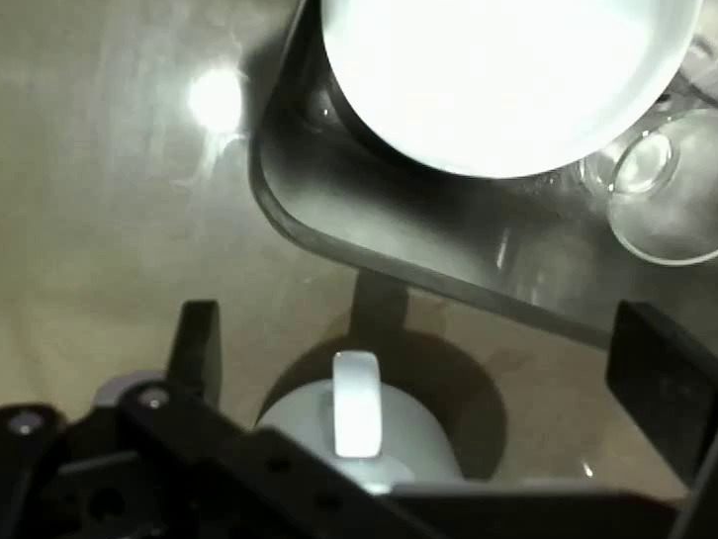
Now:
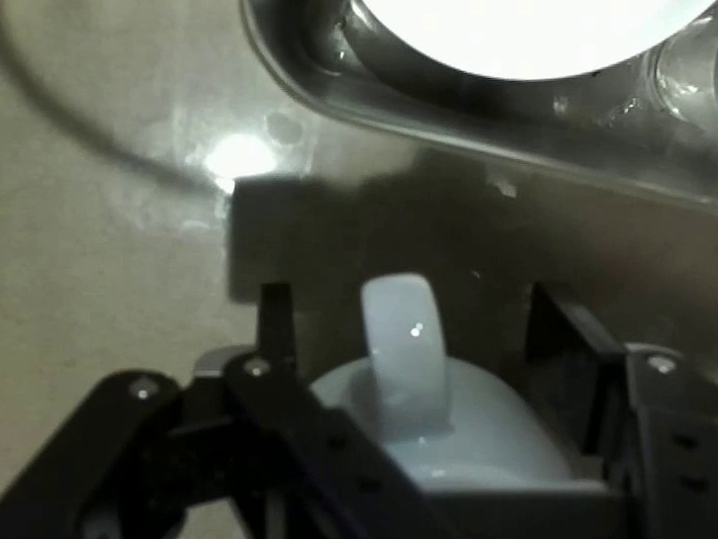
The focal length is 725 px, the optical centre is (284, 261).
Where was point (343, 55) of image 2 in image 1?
[327, 113]
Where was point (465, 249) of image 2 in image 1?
[392, 343]
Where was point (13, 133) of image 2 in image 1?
[80, 231]
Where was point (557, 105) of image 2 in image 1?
hidden
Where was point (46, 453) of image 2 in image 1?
on the gripper
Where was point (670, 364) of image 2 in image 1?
on the gripper
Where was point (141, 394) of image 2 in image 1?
on the gripper
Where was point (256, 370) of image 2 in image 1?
on the gripper
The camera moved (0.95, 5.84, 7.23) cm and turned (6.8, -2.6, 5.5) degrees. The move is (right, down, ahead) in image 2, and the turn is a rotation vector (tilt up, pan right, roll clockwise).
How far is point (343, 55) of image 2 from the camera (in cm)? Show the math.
In image 1: (327, 113)
Lens distortion: small
Corrected for the turn = (327, 113) rotated by (-6.8, 2.6, -5.5) degrees = (349, 196)
Parallax in y = 196 - 55 = 141 px
Pixels from centre = 196 - 261 = -65 px
Depth = (focal length * move down - pixels from centre * move ahead) / parallax = (725 * 5.84 - (-65) * 7.23) / 141 = (4234 - (-469.95)) / 141 = 4703.95 / 141 = 33.4 cm
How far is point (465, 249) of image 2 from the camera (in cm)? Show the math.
In image 1: (392, 343)
Lens distortion: small
Corrected for the turn = (392, 343) rotated by (-6.8, 2.6, -5.5) degrees = (440, 420)
Parallax in y = 420 - 249 = 171 px
Pixels from centre = 420 - 261 = 159 px
Depth = (focal length * move down - pixels from centre * move ahead) / parallax = (725 * 5.84 - 159 * 7.23) / 171 = (4234 - 1149.57) / 171 = 3084.43 / 171 = 18.0 cm
